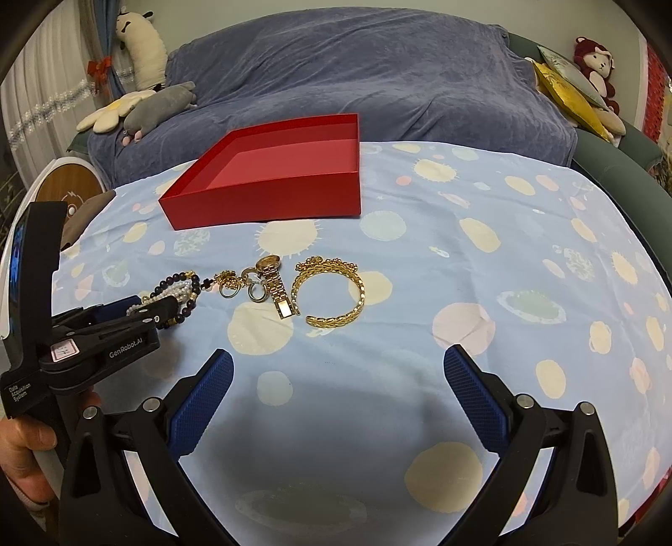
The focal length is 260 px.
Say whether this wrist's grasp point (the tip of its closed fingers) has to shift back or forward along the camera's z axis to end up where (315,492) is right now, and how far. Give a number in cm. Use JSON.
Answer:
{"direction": "back", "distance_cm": 2.2}

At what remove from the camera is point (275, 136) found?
41.6 cm

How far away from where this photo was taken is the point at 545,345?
147 millimetres

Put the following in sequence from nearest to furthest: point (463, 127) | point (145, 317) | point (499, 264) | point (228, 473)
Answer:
point (228, 473) < point (145, 317) < point (499, 264) < point (463, 127)

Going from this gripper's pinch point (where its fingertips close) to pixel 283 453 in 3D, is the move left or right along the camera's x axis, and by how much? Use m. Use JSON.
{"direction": "left", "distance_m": 0.033}

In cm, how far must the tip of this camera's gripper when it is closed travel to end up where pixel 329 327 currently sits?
5.3

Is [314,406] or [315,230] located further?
[315,230]

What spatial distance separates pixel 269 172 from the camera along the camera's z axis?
358 millimetres

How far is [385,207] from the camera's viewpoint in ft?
0.903

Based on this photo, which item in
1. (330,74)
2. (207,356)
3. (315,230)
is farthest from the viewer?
(330,74)

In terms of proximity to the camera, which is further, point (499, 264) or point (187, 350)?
point (499, 264)

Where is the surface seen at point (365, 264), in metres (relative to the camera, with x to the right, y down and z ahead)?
(0.025, -0.007, 0.221)

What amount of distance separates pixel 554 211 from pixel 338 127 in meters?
0.372

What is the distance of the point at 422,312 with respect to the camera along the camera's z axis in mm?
184

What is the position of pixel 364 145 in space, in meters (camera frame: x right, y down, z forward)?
(0.048, -0.216, 0.400)

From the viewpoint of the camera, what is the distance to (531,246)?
8.64 inches

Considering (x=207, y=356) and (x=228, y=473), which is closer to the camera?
(x=228, y=473)

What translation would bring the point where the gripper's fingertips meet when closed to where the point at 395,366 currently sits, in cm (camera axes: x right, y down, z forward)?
(3.7, 2.5, 2.9)

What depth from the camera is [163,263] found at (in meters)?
0.245

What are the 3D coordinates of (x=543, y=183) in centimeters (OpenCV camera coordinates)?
(34.3, -14.8, 30.6)

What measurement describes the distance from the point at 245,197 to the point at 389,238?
5.99 inches

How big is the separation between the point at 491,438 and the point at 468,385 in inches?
0.99

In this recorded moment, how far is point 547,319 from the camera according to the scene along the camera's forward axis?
162 mm

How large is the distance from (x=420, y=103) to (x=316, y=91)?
388mm

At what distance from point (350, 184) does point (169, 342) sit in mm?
215

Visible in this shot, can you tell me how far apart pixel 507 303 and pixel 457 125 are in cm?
78.5

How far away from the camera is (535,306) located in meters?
0.173
